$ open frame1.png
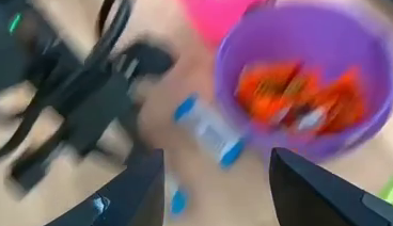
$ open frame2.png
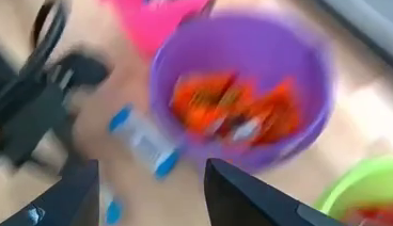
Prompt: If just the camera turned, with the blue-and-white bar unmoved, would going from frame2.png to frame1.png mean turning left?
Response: Yes

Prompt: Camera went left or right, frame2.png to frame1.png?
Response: Left

